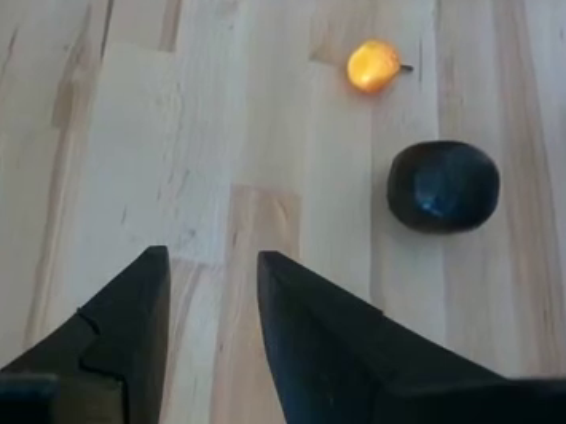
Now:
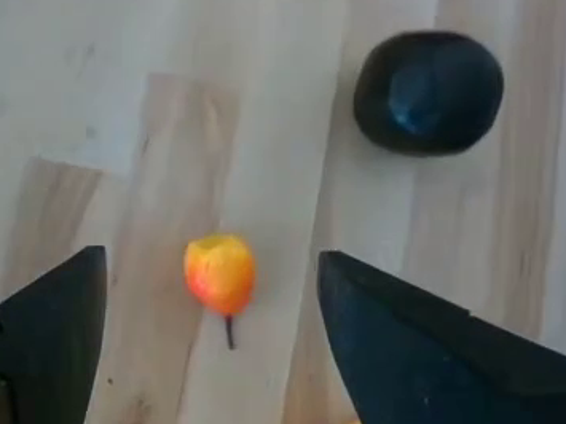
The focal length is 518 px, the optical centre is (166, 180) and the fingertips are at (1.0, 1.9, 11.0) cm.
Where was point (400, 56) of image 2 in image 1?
[419, 159]
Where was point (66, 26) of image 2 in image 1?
[167, 155]
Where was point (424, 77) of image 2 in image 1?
[440, 173]
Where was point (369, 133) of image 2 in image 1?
[403, 219]
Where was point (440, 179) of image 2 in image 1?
[464, 252]
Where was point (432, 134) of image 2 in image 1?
[453, 214]
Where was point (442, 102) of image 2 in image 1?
[456, 191]
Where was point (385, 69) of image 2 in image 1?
[408, 169]
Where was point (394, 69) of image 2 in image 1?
[416, 169]
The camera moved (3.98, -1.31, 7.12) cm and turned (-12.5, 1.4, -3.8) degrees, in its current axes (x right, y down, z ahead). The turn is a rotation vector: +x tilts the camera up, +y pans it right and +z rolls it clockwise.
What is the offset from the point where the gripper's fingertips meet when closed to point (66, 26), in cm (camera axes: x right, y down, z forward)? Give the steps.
Same point in image 1: (167, 155)
Lens distortion: small
Without the rotation = (167, 155) rotated by (12.5, -1.4, 3.8) degrees = (160, 38)
Disparity in x = 160 − 66 = 94 px
Pixels from centre = 160 − 166 = -6 px
Depth = (focal length × move right − pixels from centre × move ahead) / disparity = (518 × 3.98 − (-6) × 7.12) / 94 = (2061.64 − (-42.72)) / 94 = 2104.36 / 94 = 22.4 cm
Right of the camera = (x − centre x) × depth / focal length = (66 − 166) × 22.4 / 518 = -4.3 cm
Down from the camera = (y − centre y) × depth / focal length = (26 − 180) × 22.4 / 518 = -6.7 cm
From the fingertips = (right, down, depth) − fingertips = (-4.3, -6.7, 22.4) − (1.0, 1.9, 11.0) = (-5.3, -8.6, 11.4) cm
If I closed now, would that point be between the fingertips? no
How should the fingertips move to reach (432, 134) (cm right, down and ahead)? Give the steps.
Same point in image 1: (453, 214)
Lens distortion: small, but the parallax is too slight for a reliable depth
Estimated depth ≈ 20.2 cm
Right of the camera = (x − centre x) × depth / focal length = (432 − 166) × 20.2 / 518 = 10.4 cm
Down from the camera = (y − centre y) × depth / focal length = (134 − 180) × 20.2 / 518 = -1.8 cm
From the fingertips = (right, down, depth) − fingertips = (10.4, -1.8, 20.2) − (1.0, 1.9, 11.0) = (9.4, -3.7, 9.2) cm
If I closed now, would that point be between the fingertips? no
